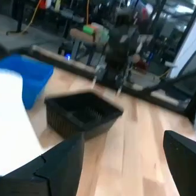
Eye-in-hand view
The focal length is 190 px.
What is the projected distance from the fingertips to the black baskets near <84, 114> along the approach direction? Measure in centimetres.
Around 35.9 centimetres
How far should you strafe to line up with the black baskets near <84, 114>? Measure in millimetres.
69 millimetres left
